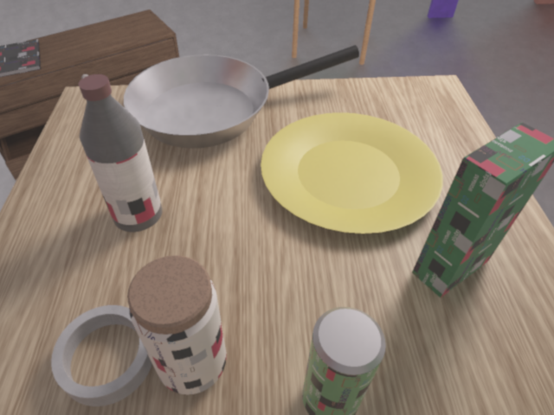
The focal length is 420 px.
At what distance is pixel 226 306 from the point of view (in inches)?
18.80

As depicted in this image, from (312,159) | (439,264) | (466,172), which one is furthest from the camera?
(312,159)

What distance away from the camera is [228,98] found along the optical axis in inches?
29.61

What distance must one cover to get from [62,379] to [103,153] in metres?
0.230

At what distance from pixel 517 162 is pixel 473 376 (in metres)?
0.214

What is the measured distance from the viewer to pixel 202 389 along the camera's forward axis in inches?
15.96

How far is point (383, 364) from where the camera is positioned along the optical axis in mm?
438

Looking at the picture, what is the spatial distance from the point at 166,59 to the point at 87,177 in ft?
3.801

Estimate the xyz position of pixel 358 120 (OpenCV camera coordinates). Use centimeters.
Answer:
(13.1, -14.0, 69.2)

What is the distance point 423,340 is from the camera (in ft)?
1.501

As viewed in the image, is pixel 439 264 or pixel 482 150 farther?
pixel 439 264

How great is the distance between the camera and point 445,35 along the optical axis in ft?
8.588

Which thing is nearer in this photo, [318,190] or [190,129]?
[318,190]

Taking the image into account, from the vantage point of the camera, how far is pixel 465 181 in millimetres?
391

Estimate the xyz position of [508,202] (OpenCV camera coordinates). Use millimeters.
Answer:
(211, -4, 403)

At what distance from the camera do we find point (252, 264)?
1.695 feet

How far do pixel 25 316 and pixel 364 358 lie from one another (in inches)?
14.96
